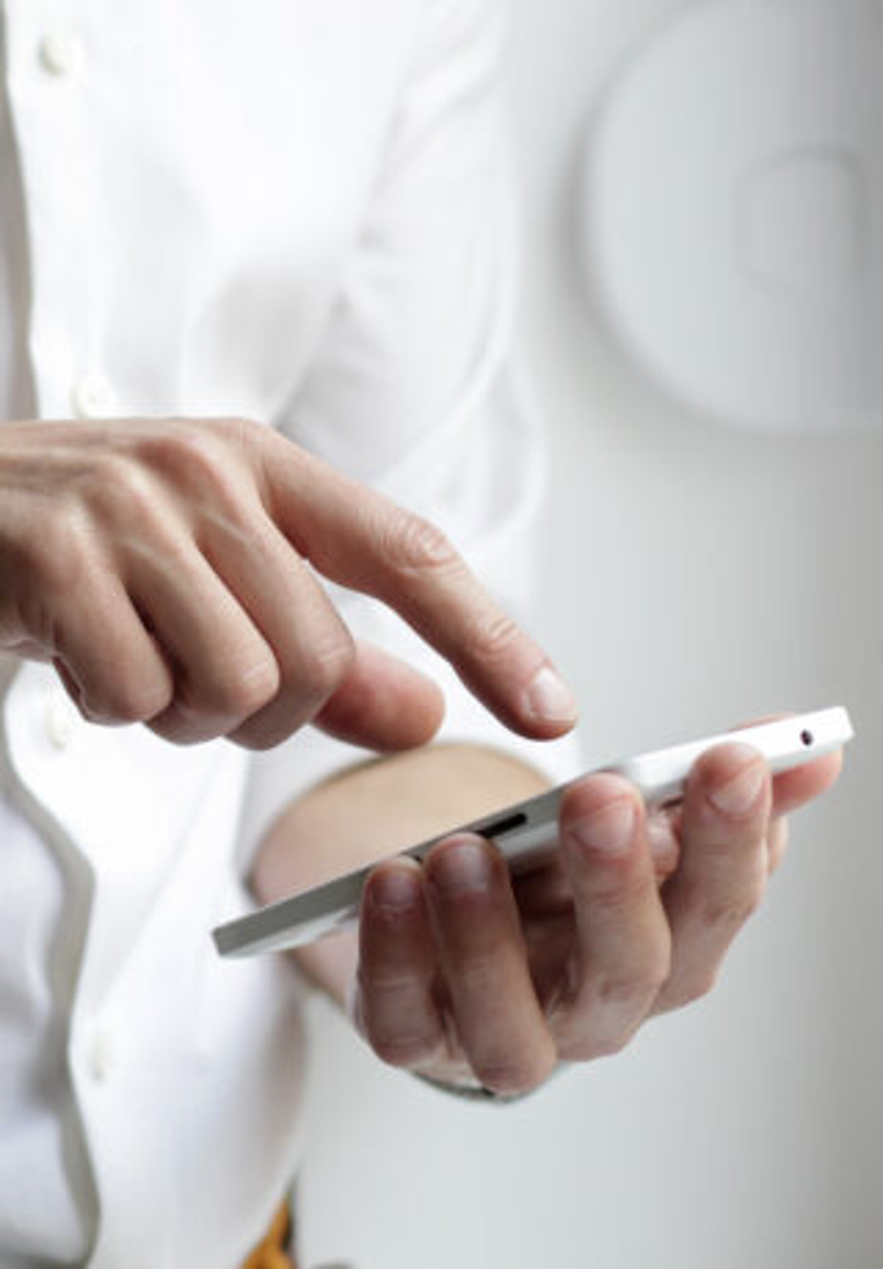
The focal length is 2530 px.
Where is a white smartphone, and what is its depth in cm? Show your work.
Pixel: (533, 826)
Endpoints: (219, 942), (848, 715)
Size in the image = sqrt((848 - 219)^2 + (942 - 715)^2) = 669 px
Actual size: about 14.2 cm
Depth = focal length * actual size / size in the image = 2530 * 14.2 / 669 = 53.7 cm
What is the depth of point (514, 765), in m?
0.779
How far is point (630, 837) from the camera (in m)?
0.522
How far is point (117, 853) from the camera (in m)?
0.678
